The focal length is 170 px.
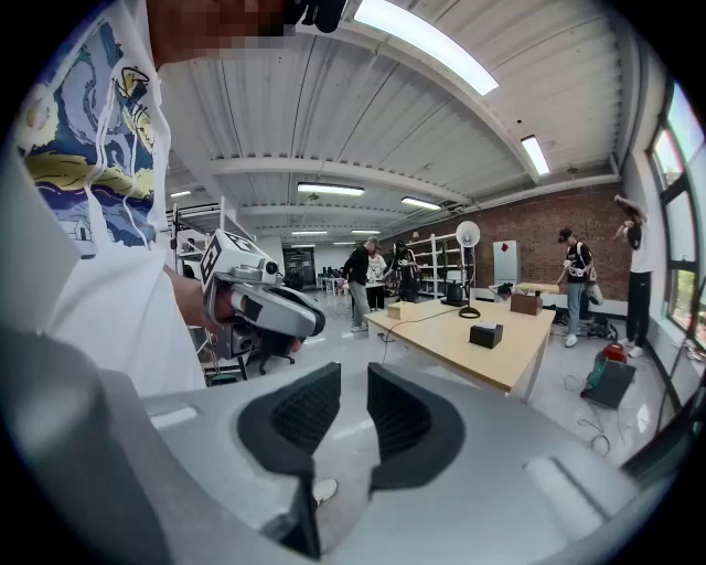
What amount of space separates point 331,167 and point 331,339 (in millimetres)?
2820

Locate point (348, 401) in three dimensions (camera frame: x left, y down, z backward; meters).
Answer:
(0.051, 1.046, -1.262)

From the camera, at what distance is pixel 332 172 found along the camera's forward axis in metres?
2.42

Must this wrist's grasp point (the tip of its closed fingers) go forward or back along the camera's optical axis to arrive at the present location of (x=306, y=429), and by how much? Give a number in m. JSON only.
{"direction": "back", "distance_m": 0.033}

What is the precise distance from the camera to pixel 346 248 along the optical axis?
18.748ft

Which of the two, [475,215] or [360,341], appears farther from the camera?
[475,215]

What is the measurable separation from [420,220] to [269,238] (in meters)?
5.03

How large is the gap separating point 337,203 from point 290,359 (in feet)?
12.73

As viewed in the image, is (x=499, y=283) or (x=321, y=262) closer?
(x=499, y=283)

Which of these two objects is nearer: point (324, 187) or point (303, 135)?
point (303, 135)

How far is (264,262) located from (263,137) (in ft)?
8.16

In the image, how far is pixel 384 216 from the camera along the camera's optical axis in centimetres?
496.1

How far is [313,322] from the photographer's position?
0.472 feet

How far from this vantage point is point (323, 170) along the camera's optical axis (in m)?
2.33

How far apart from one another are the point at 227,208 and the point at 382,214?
4091 millimetres

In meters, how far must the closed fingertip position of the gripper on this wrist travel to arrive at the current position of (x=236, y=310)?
0.14

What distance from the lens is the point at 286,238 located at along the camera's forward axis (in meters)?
4.97

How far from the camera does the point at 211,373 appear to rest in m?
1.28

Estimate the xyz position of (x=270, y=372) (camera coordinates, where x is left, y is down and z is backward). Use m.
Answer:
(0.967, 1.068, -1.679)

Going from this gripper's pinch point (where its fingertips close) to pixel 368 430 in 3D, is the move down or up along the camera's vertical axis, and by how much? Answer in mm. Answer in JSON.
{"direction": "down", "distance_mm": 1004}

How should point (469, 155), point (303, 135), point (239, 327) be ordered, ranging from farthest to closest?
1. point (469, 155)
2. point (303, 135)
3. point (239, 327)

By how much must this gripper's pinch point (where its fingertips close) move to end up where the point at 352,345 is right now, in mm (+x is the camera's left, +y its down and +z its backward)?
(14, 911, -2257)

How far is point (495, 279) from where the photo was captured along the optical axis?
311.1 cm

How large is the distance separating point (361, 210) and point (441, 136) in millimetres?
3124

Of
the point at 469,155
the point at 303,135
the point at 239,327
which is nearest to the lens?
the point at 239,327

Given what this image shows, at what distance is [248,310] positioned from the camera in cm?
15.2

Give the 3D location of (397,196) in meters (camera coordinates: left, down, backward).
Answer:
(-1.127, -2.160, -3.953)
